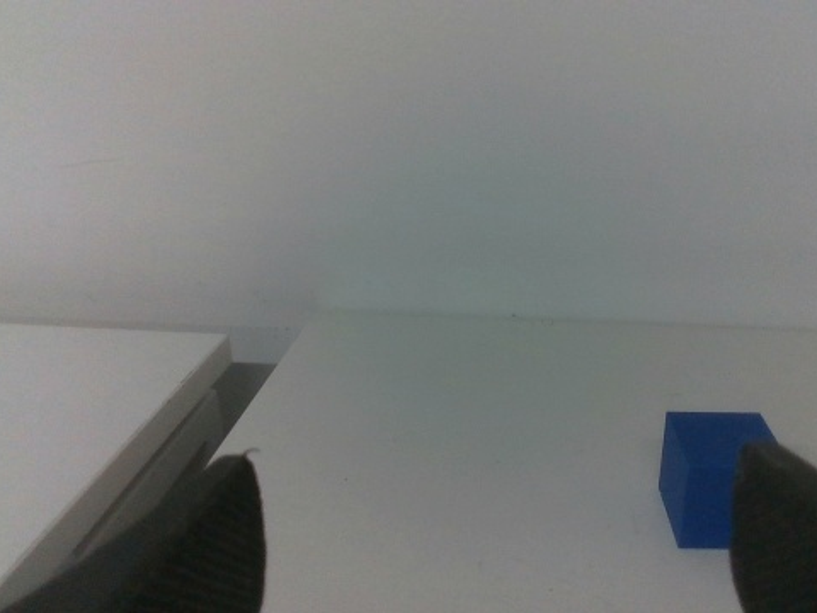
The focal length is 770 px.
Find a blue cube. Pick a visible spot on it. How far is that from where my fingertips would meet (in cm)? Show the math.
Where the fingertips would meet: at (497, 507), depth ≈ 11.9 cm
Blue cube: at (707, 436), depth ≈ 40.2 cm
Ahead = object depth − fingertip depth = 40.2 − 11.9 = 28.3 cm
Right of the fingertips ≈ 11.9 cm
Down from the fingertips ≈ 3.6 cm
Distance = √(ahead² + right² + down²) = √(28.3² + 11.9² + 3.6²) = 30.9 cm
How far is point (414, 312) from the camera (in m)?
0.66
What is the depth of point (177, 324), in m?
0.68
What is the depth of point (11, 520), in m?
0.41
